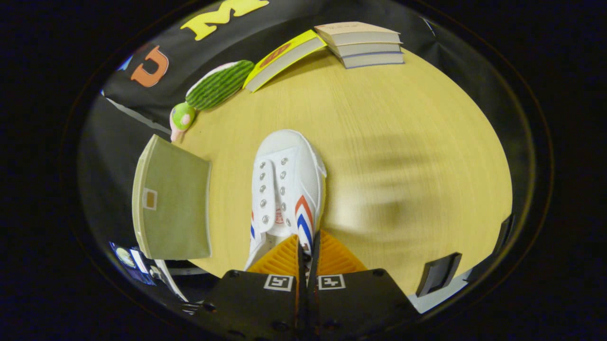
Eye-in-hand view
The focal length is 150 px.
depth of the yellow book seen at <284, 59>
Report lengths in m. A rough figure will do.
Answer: around 0.27 m
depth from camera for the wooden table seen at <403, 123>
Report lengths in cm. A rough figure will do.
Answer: around 19 cm
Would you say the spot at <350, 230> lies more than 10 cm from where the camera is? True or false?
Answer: true
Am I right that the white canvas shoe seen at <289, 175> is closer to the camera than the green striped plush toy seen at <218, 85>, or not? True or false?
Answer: true
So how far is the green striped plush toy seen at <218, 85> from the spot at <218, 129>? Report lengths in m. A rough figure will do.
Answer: around 0.18 m
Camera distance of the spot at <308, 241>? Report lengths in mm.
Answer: around 118 mm
